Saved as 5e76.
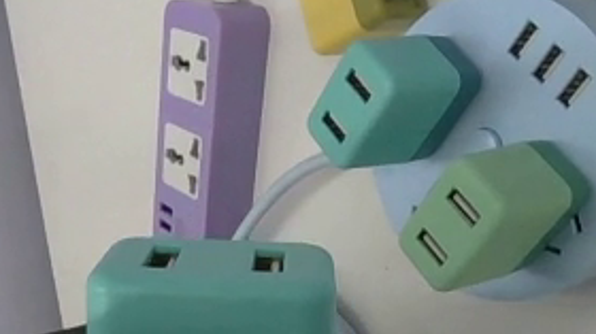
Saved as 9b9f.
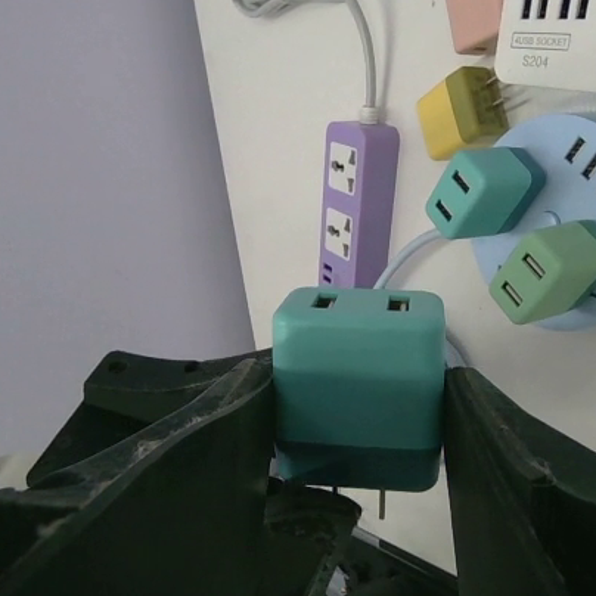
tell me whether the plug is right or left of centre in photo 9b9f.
right
